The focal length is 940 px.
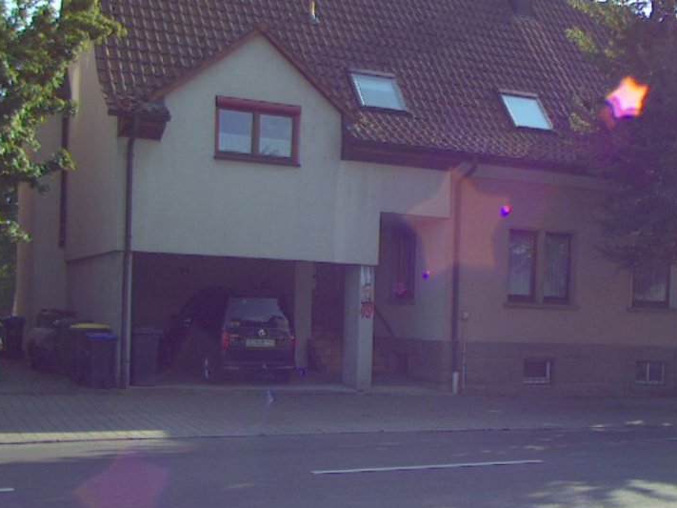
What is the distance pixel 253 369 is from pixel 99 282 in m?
3.89

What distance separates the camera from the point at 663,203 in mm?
18075

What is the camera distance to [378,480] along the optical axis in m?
8.96

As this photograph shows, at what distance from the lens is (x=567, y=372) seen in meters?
20.9

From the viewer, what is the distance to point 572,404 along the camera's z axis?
17821 mm

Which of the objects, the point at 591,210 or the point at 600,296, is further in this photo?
the point at 600,296

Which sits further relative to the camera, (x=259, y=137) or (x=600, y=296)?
(x=600, y=296)

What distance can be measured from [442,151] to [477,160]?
3.07 feet

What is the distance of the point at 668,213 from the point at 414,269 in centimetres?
541

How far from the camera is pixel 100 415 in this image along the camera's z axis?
44.6ft

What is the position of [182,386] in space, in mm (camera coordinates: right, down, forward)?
(-2848, 2316, 16924)

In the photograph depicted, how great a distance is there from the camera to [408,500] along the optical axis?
8023 mm

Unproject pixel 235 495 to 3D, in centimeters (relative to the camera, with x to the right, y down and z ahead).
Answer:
(-89, 201, 801)

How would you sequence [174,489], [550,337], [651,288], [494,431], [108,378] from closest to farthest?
[174,489], [494,431], [108,378], [550,337], [651,288]

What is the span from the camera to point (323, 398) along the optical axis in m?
16.7

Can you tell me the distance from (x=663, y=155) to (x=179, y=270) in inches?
450

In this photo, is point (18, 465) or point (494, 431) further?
point (494, 431)

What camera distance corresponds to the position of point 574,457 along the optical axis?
11.0 metres

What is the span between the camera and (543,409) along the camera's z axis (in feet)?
55.8

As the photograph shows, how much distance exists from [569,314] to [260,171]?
7.85m

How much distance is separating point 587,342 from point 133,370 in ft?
33.6

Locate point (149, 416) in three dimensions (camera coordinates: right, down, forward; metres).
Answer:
(-2.81, 2.32, 13.81)

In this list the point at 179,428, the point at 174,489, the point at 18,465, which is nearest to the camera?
the point at 174,489
